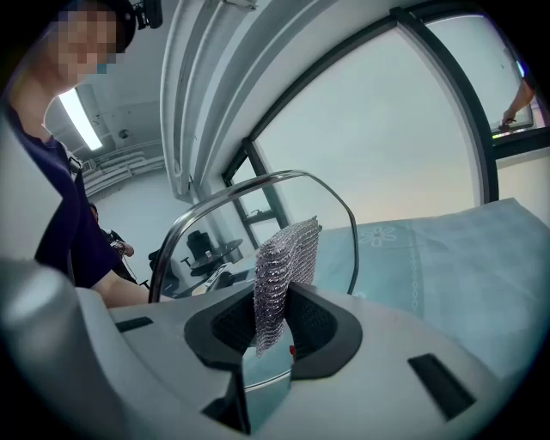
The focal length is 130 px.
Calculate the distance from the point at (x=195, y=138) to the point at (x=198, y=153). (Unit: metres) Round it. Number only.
0.40
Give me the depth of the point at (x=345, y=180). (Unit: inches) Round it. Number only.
34
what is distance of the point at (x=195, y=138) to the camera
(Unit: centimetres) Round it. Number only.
120
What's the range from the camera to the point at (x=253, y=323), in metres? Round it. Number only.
0.08
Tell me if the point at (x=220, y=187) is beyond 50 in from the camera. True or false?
True.
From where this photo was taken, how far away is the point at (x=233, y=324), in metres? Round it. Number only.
0.06
